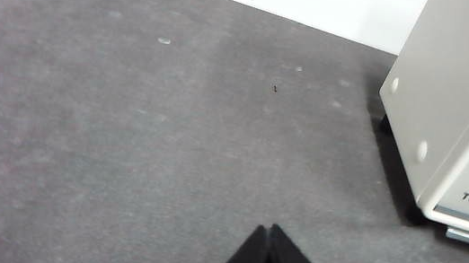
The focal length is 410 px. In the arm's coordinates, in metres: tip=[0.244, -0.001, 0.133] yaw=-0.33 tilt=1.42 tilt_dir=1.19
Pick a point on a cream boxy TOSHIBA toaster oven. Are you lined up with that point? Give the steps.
Cream boxy TOSHIBA toaster oven: at (464, 92)
Spot straight below the gripper: below the picture
Gap right in the picture ≈ 0.146 m
Gap up in the picture ≈ 0.187 m
Picture right, in the arm's axes = (cos(yaw), sin(yaw)) = (cos(-0.33), sin(-0.33)) = (0.946, -0.324)
Picture up, in the arm's axes = (-sin(yaw), cos(yaw)) = (0.324, 0.946)
Move = gap right × picture right + gap up × picture up = 0.146 × (0.946, -0.324) + 0.187 × (0.324, 0.946) = (0.199, 0.130) m
Target = tip + move = (0.244, -0.001) + (0.199, 0.130) = (0.443, 0.129) m
Length of the move = √(0.199² + 0.130²) = 0.238 m
Lined up (within 0.02 m)? 0.238 ≥ 0.02, so no
